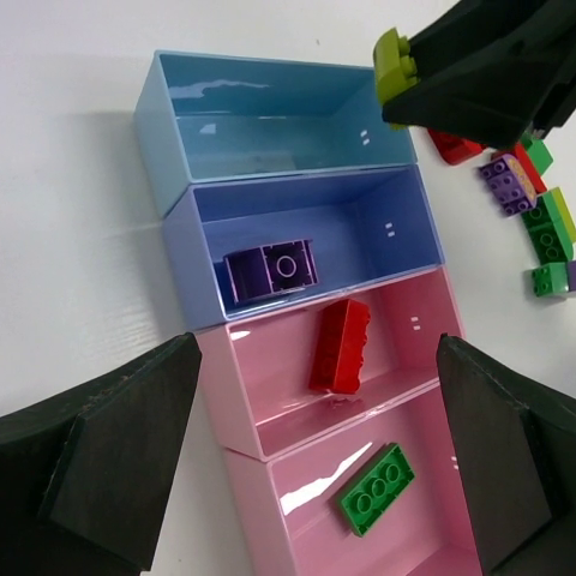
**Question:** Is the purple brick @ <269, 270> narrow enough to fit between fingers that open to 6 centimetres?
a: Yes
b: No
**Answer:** a

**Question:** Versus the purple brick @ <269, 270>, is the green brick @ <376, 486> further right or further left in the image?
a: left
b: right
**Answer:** b

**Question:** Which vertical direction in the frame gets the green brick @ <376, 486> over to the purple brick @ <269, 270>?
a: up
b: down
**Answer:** a

